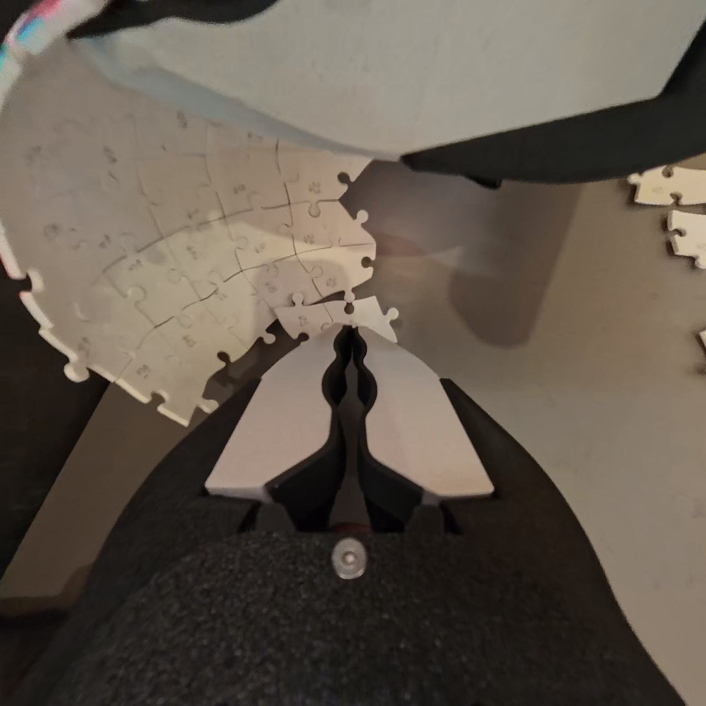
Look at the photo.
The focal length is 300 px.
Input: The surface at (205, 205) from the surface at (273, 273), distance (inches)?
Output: 1.5
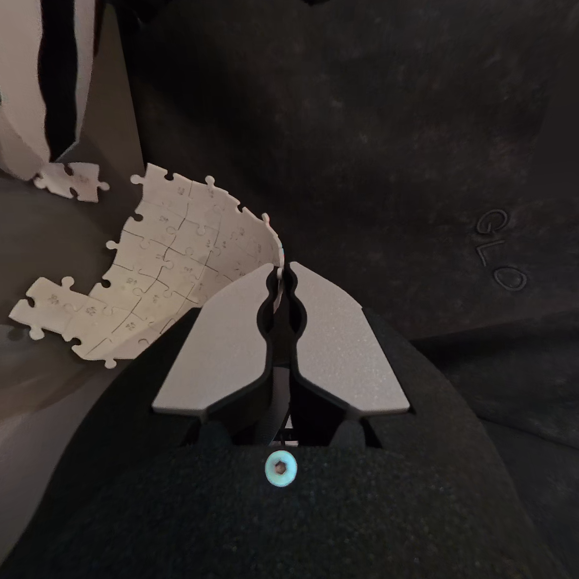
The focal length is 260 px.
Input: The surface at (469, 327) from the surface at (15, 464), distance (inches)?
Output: 12.2
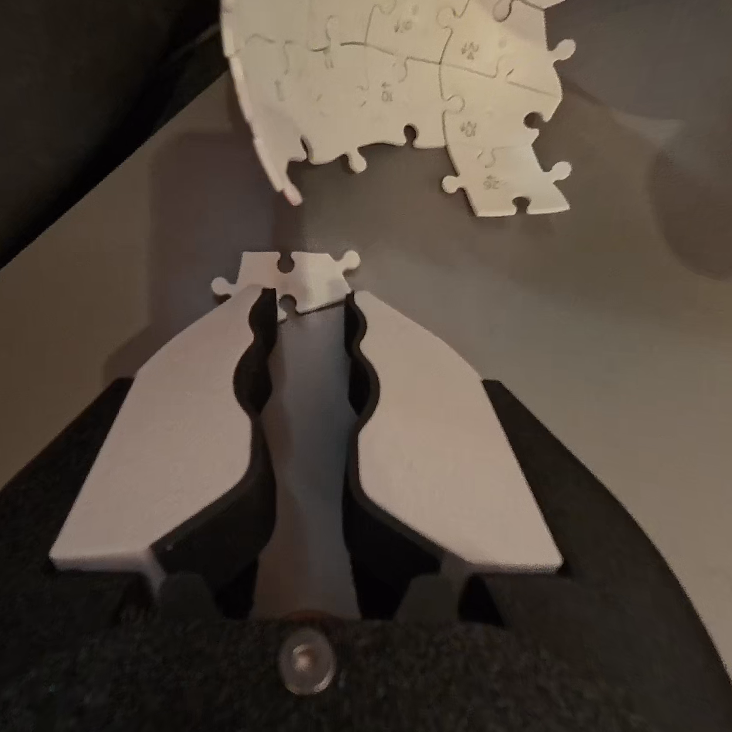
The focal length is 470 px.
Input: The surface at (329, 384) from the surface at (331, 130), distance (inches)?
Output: 3.0
